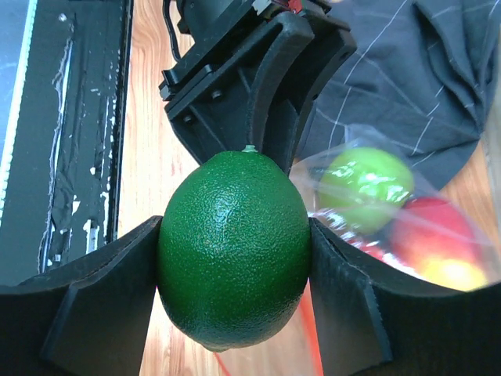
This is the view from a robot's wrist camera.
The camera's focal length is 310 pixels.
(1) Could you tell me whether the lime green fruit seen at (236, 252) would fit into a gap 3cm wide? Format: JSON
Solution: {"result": false}
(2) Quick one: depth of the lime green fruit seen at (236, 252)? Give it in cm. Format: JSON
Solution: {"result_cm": 10.6}
